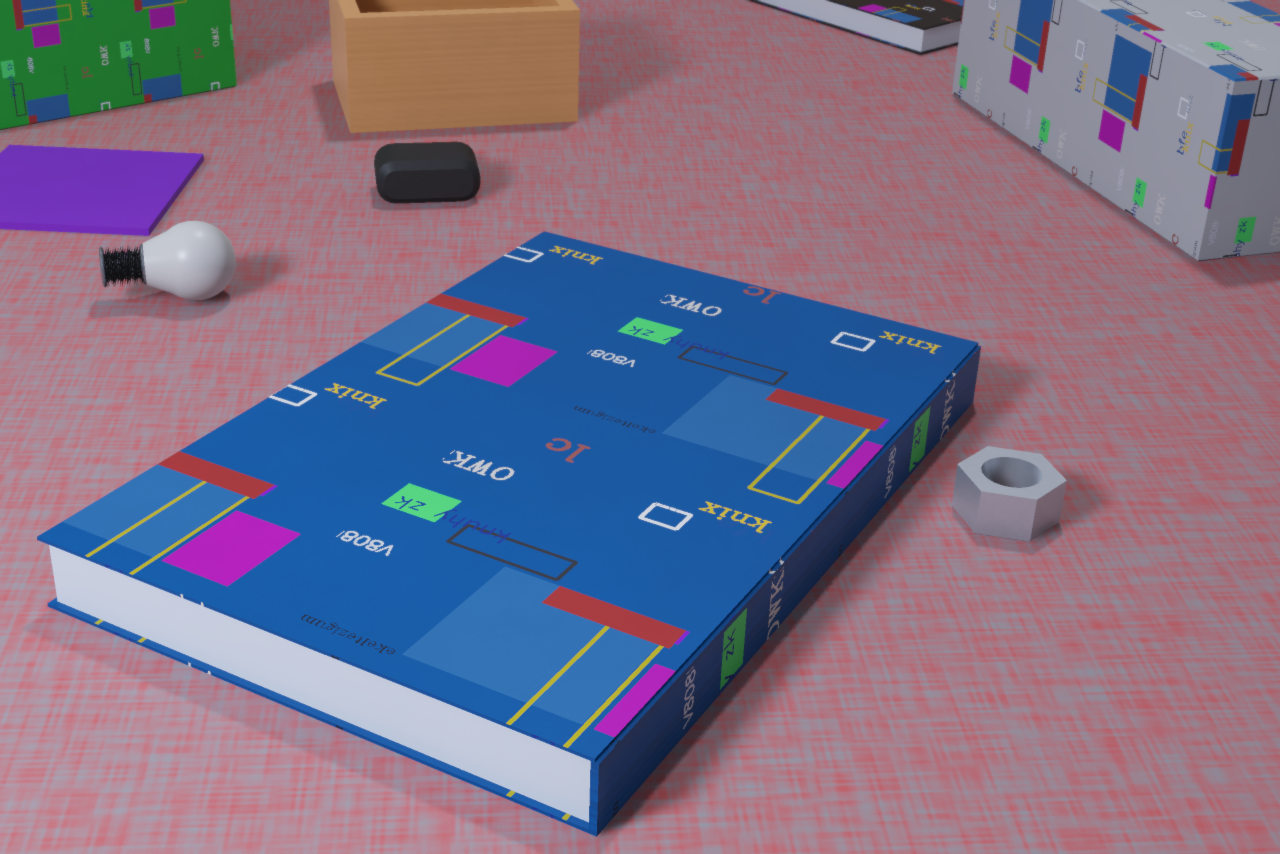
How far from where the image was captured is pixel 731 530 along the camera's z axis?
0.435 meters

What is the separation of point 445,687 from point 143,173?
1.226 feet

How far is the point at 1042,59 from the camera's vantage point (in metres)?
0.733

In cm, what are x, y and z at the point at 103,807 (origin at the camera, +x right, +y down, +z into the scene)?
(-11.3, 8.0, 36.9)

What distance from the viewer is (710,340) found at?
1.734 ft

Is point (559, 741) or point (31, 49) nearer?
point (559, 741)

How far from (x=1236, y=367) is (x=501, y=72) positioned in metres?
0.332

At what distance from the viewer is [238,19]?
87.7 cm

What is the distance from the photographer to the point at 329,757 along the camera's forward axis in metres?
0.386

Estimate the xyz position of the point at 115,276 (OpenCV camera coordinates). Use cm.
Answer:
(-17.3, -5.0, 57.6)

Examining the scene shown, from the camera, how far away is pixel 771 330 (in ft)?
1.759

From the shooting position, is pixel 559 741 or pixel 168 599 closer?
pixel 559 741

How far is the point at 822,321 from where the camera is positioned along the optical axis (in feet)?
1.782

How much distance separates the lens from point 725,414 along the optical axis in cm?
48.8

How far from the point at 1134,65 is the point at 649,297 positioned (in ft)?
0.788

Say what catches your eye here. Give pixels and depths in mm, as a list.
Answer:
- book (525, 515): 438 mm
- tile (90, 188): 665 mm

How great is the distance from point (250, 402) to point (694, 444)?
14.3 centimetres

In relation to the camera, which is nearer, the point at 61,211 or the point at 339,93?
the point at 61,211
